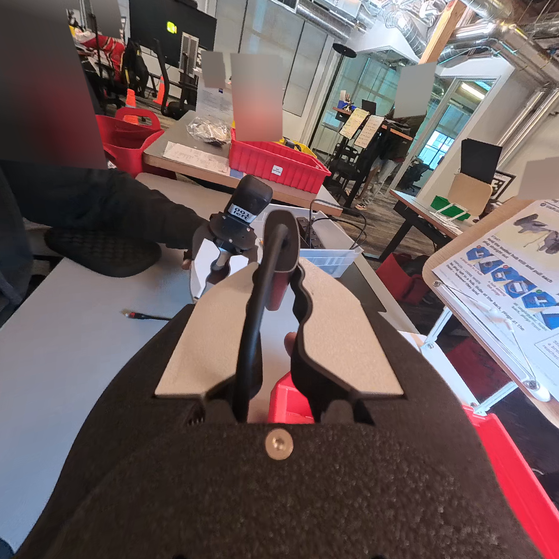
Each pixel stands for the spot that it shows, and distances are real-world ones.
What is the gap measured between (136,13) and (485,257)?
686.2 cm

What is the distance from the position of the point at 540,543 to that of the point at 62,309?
62.9 centimetres

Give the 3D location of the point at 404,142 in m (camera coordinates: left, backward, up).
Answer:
(-1.695, -3.171, 1.848)

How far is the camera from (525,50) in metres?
3.004

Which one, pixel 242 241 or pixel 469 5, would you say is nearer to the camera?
pixel 242 241

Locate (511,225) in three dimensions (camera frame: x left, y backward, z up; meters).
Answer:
(-0.394, -0.399, 0.092)

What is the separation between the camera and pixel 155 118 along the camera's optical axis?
103.5cm

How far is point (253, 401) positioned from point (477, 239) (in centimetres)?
47.9

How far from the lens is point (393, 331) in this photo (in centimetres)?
8.2

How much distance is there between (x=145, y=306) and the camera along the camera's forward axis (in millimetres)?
386

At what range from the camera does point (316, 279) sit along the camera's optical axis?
110mm

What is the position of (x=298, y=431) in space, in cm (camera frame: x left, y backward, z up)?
(-0.4, -5.1, -3.3)

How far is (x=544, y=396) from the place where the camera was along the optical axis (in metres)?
0.285

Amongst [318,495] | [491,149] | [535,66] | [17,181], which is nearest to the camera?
[318,495]

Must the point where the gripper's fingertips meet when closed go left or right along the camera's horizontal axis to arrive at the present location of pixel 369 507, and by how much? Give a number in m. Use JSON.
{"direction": "right", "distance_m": 0.016}

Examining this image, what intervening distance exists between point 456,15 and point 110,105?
5.051m

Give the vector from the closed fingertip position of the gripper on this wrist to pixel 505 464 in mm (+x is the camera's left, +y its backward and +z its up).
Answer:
(-275, -141, -234)

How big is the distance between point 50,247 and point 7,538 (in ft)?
1.298

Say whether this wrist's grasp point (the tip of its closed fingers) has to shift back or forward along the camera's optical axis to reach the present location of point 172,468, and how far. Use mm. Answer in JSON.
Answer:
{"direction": "back", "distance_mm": 98}

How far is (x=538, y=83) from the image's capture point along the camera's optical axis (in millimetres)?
3535

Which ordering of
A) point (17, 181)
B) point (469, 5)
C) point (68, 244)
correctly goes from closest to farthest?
point (17, 181)
point (68, 244)
point (469, 5)

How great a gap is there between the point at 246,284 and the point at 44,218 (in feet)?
1.640

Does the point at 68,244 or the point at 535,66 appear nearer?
the point at 68,244

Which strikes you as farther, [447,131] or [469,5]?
[447,131]

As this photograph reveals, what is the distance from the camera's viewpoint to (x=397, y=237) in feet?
8.309

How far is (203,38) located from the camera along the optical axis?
4774 mm

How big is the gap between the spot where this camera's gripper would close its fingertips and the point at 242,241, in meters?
0.218
